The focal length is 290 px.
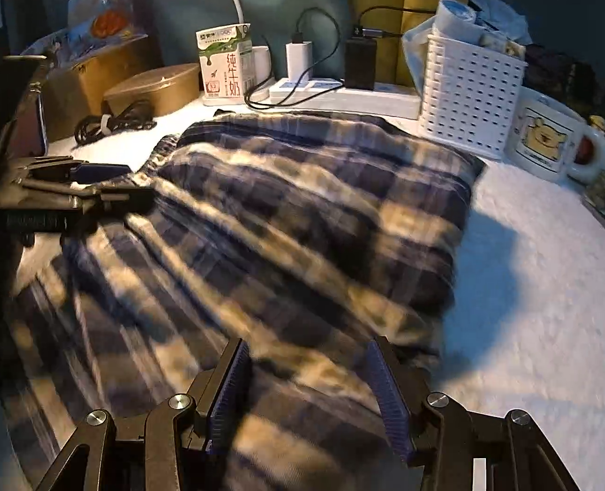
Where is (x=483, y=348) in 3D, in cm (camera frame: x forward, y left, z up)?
(12.1, -9.4, -5.2)

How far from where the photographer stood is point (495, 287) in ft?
0.477

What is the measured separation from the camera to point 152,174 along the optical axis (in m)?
0.195

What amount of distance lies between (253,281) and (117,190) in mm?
114

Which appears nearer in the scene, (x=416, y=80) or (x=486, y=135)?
(x=486, y=135)

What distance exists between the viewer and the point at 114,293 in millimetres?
127

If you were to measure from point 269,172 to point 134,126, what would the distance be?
13.51 inches

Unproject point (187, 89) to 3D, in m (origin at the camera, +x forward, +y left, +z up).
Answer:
(0.386, 0.183, 0.252)

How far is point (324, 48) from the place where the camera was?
0.320 metres

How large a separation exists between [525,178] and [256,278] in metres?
0.281

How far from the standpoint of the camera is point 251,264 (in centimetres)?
13.3

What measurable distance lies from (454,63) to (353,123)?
0.495 ft

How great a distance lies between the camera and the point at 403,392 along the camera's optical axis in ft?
0.244

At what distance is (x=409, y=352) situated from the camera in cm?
10.6

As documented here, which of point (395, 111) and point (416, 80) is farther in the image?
point (395, 111)

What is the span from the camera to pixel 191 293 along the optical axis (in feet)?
0.426

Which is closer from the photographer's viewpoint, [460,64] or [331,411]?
[331,411]

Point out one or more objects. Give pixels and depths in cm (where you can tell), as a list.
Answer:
- mug (550, 140)
- pants (301, 234): 13.3 cm
- coiled black cable (114, 123)
- milk carton (226, 65): 33.2 cm
- white perforated basket (470, 98): 21.7 cm
